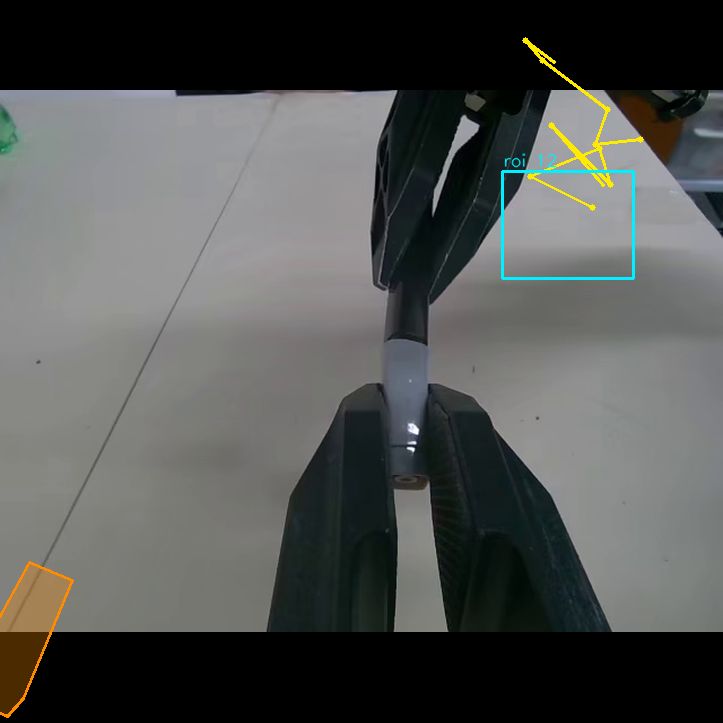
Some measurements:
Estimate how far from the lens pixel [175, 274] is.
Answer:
0.305 meters
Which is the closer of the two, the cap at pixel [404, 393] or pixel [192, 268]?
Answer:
the cap at pixel [404, 393]
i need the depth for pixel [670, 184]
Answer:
0.380 meters
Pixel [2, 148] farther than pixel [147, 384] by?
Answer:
0.231 meters
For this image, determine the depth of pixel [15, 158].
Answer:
0.454 meters
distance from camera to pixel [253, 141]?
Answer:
0.461 meters
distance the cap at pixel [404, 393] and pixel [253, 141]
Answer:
0.455 meters
